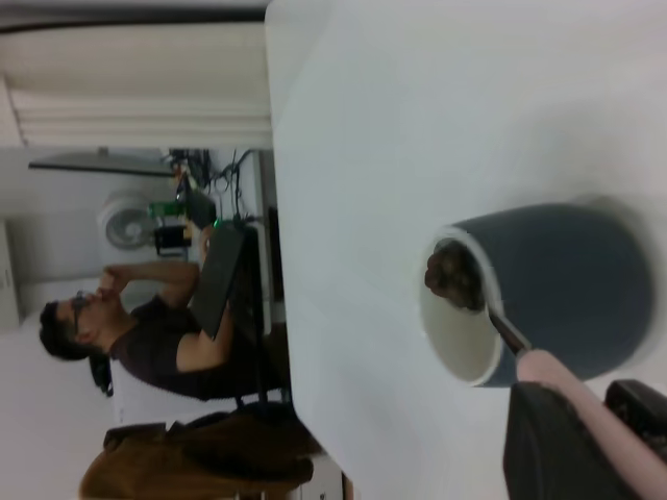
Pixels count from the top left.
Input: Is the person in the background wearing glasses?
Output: Yes, the person is wearing glasses.
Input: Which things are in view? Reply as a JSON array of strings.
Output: ["cup", "pink-handled tool", "black gripper", "white table", "person", "laptop", "fan", "monitor", "brown jacket", "cables"]
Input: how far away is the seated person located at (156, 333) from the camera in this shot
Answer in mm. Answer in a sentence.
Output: The camera is 2051 mm from the seated person located at (156, 333).
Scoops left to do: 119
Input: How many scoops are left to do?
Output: There are 119 scoops left to do.
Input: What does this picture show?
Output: A sideways view of a white table with a dark grey cup holding something brown, a pink-handled tool reaching its rim, and a person with a laptop in the background.
